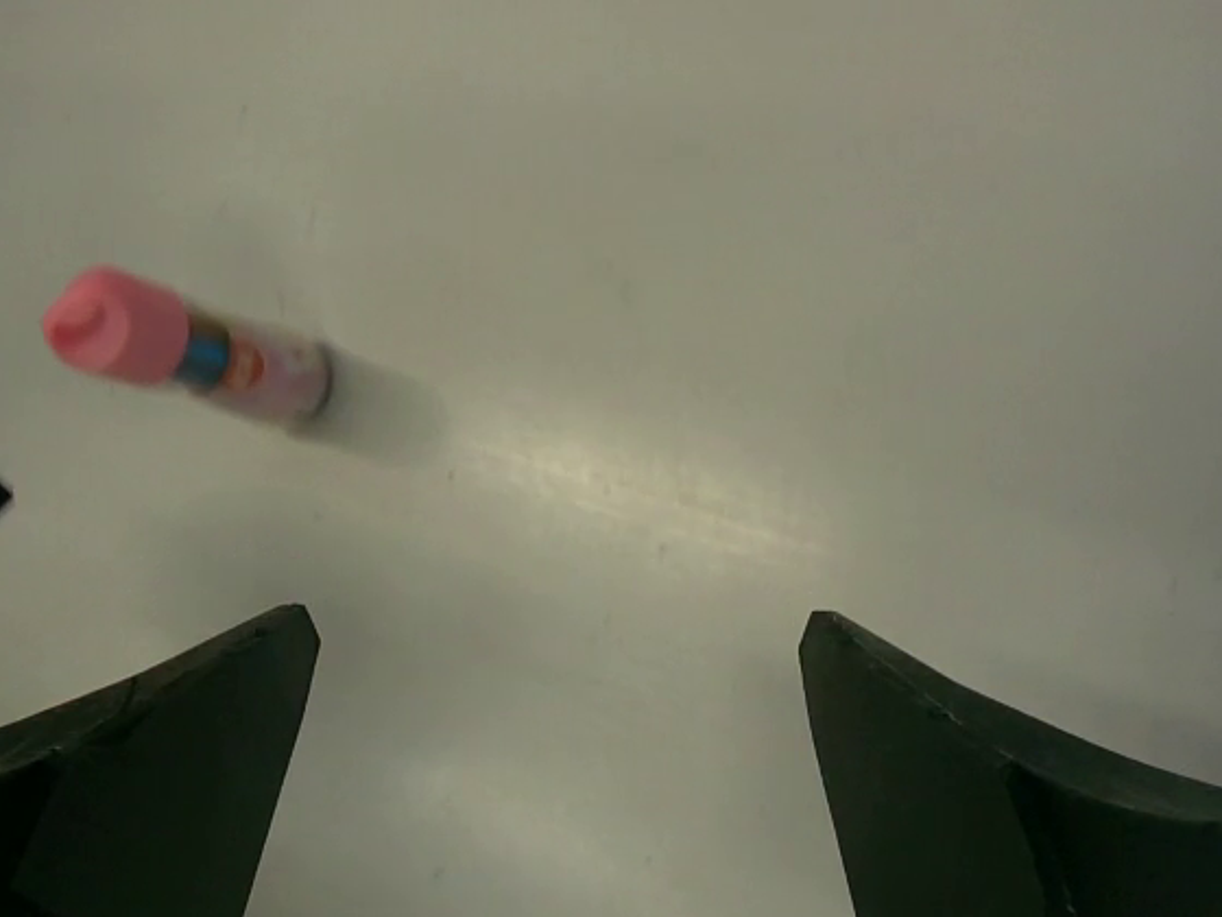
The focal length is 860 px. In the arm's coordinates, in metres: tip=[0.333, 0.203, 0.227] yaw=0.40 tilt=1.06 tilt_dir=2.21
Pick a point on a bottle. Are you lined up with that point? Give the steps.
Bottle: pixel (114, 326)
Going straight down, the gripper lands at: (780, 635)
Offset right in the image: about -0.216 m
Offset up in the image: about 0.113 m
Image right, in the arm's axes = (cos(yaw), sin(yaw)) = (cos(0.40), sin(0.40)) = (0.921, 0.389)
Image up, in the arm's axes = (-sin(yaw), cos(yaw)) = (-0.389, 0.921)
Move = offset right * image right + offset up * image up = -0.216 * (0.921, 0.389) + 0.113 * (-0.389, 0.921) = (-0.243, 0.020) m
Goal = tip + move = (0.333, 0.203) + (-0.243, 0.020) = (0.090, 0.223) m
Length of the move = sqrt((-0.243)^2 + 0.020^2) = 0.244 m
Lined up (within 0.02 m)? 0.244 >= 0.02, so no
